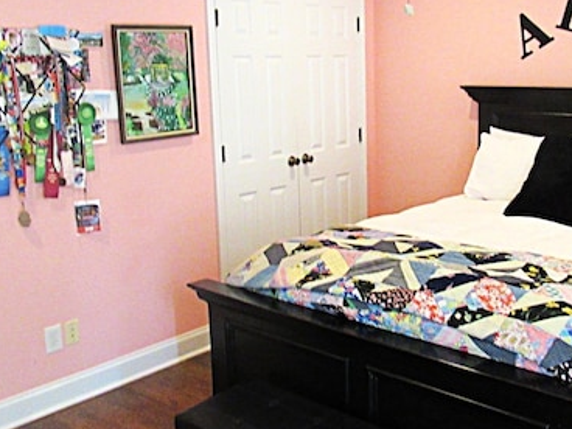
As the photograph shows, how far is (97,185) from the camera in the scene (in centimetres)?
353

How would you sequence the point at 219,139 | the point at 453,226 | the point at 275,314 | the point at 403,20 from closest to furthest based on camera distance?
1. the point at 275,314
2. the point at 453,226
3. the point at 219,139
4. the point at 403,20

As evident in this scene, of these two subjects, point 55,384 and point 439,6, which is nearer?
point 55,384

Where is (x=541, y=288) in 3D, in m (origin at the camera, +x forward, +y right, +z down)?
(2.31, 0.83, 0.24)

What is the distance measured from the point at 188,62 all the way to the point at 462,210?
1.59 metres

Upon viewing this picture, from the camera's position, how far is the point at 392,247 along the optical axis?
2.84 m

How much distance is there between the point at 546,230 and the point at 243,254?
71.0 inches

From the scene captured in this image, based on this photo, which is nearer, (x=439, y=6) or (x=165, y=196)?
(x=165, y=196)

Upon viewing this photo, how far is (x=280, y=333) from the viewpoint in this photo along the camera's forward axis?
279 centimetres

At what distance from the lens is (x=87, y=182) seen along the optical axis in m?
3.49

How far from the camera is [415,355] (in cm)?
231

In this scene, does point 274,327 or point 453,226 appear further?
point 453,226

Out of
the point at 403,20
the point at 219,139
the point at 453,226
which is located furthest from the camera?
the point at 403,20

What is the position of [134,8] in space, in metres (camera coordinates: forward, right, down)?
(3.56, -0.72, -0.99)

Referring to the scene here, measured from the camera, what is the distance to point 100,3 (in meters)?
3.43

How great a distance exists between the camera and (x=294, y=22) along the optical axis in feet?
14.0

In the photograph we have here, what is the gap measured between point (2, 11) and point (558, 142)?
265cm

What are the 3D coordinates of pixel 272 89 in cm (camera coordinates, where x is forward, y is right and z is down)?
(423, -7, -72)

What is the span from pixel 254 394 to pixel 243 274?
0.52 m

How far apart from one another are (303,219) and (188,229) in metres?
0.87

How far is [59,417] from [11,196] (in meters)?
1.02

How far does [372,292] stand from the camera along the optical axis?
8.25 feet

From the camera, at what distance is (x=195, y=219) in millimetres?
3989
